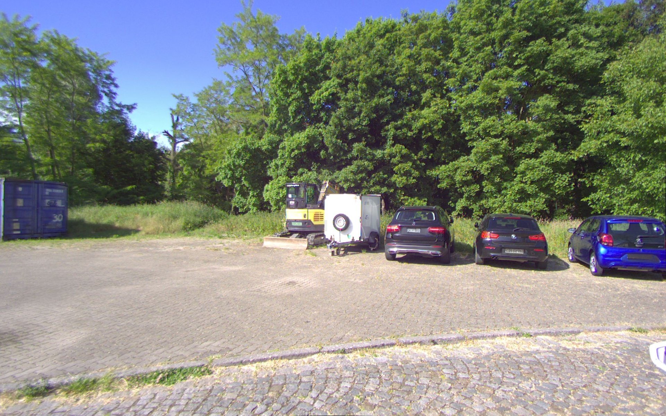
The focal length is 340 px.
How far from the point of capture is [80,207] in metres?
22.3

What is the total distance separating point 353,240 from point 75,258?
27.6ft

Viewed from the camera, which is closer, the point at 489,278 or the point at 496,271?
the point at 489,278

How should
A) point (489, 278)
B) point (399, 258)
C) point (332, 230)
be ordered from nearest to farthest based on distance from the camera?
point (489, 278)
point (399, 258)
point (332, 230)

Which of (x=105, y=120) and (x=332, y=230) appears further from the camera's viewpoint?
(x=105, y=120)

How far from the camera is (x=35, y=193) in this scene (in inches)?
613

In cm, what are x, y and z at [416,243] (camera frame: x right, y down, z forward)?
(220, 86, 932)

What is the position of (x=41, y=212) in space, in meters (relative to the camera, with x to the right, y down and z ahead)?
(-13.57, 0.08, 15.76)

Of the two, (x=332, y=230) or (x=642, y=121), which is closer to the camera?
(x=332, y=230)

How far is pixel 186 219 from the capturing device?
19439 millimetres

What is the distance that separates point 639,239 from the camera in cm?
793

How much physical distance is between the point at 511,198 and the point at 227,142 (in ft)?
79.3

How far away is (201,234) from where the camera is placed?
17277 mm

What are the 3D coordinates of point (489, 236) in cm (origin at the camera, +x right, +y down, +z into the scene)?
(410, 66, 908)

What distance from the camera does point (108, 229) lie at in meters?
18.1

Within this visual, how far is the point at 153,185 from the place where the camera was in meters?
32.8

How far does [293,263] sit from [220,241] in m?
6.05

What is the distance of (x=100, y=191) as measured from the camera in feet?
87.6

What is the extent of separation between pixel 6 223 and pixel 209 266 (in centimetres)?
1177

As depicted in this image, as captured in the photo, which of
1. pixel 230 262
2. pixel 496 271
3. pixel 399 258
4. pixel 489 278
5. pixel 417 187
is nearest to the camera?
pixel 489 278

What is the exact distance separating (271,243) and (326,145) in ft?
46.4

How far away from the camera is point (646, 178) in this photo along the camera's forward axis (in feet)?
51.9

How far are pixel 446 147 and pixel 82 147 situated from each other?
30.7 meters
